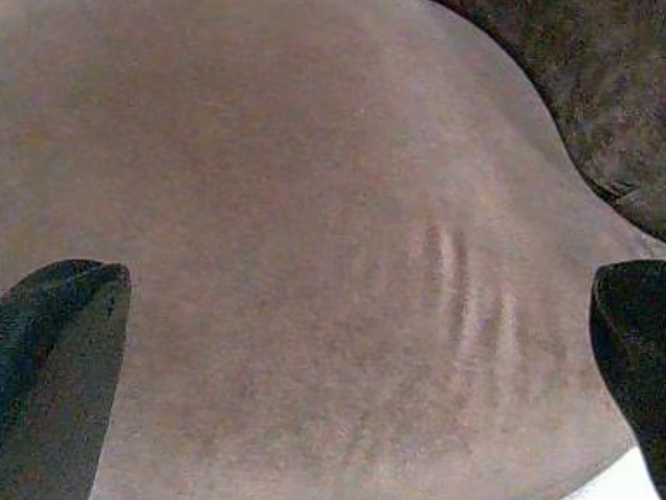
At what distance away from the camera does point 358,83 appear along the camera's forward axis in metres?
0.55

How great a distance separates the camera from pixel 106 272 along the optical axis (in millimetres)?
95

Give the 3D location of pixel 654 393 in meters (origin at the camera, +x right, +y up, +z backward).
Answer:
(0.040, -0.018, -0.090)

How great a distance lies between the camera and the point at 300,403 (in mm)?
413

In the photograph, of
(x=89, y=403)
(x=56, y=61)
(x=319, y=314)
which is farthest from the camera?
(x=56, y=61)

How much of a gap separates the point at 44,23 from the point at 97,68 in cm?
7.8

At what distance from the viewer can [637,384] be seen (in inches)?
3.74

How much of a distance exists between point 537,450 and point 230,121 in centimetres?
30.3

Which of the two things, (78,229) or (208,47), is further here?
(208,47)

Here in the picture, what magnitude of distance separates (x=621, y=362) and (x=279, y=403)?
0.33 metres

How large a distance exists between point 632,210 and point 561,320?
115 millimetres

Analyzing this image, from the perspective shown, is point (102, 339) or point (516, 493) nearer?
point (102, 339)

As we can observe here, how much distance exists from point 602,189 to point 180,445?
0.36 m

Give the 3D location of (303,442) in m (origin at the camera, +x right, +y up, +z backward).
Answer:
(-0.018, -0.111, -0.408)

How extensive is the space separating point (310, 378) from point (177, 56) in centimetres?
27.9

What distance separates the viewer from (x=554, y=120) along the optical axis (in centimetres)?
57.3

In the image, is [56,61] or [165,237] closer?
[165,237]

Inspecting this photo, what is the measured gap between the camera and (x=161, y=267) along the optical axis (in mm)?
432

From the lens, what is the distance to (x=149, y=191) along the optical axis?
458 millimetres

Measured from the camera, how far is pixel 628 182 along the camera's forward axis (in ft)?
1.69

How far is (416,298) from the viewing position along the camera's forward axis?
1.482 ft

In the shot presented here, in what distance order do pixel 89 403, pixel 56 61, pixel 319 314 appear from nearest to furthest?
pixel 89 403
pixel 319 314
pixel 56 61

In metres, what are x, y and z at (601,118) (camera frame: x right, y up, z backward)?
(0.194, 0.096, -0.516)
